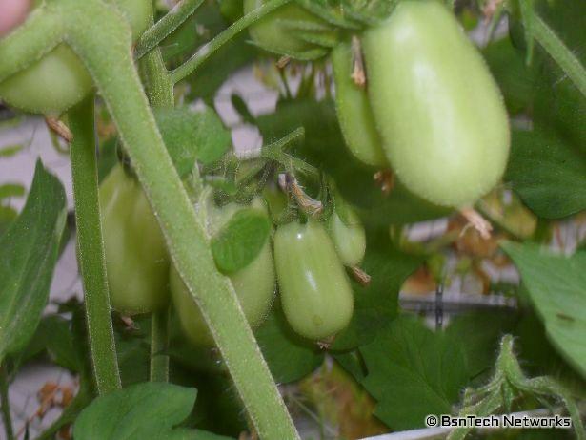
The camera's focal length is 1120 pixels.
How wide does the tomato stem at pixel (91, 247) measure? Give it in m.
0.009

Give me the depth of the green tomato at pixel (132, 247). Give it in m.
0.472

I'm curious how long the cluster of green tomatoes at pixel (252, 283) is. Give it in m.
0.105

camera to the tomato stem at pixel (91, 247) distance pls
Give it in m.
0.444

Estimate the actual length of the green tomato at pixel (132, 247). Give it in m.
0.063

